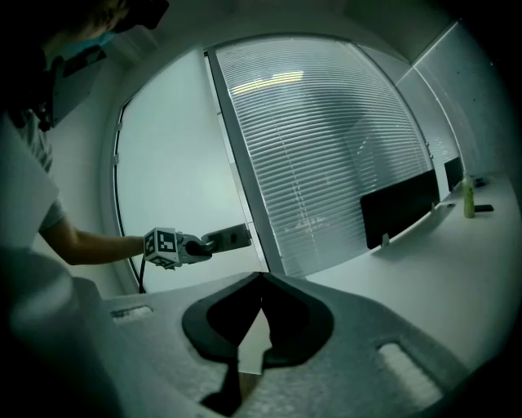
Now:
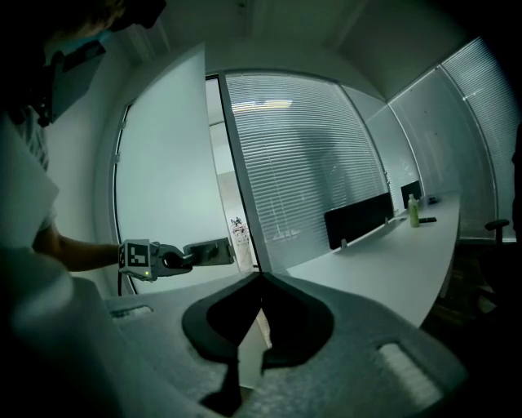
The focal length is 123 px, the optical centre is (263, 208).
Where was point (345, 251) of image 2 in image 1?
[387, 251]
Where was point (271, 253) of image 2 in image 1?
[285, 255]
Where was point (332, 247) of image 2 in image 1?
[370, 245]
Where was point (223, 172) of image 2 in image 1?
hidden
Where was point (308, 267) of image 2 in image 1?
[339, 273]
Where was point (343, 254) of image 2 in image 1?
[385, 255]
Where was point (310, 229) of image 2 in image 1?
[340, 220]
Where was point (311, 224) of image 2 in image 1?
[342, 213]
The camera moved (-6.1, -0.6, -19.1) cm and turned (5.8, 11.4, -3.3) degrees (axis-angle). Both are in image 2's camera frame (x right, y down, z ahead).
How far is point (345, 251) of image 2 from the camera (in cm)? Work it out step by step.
In image 1: (387, 251)
Lens distortion: too large to triangulate
Depth ≈ 62.5 cm
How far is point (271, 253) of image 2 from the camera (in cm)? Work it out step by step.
In image 1: (285, 255)
Lens distortion: small
Corrected for the turn = (285, 255) rotated by (-5.8, -11.4, 3.3) degrees = (258, 270)
Disparity in y = 270 - 253 = 17 px
Pixels from centre = 270 - 208 = 62 px
Depth = (focal length · move down - pixels from centre · move ahead) / disparity = (123 · (-0.6) - 62 · (-19.1)) / 17 = (-73.8 - (-1184.2)) / 17 = 1110.4 / 17 = 65.3 cm
